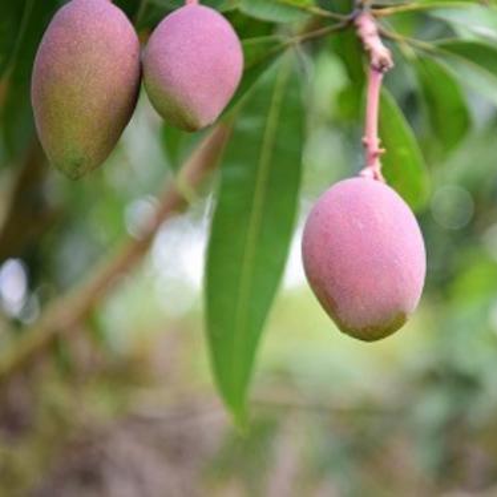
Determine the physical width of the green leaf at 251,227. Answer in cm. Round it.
6
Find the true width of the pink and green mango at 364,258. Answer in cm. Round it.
8
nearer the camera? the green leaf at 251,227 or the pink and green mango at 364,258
pink and green mango
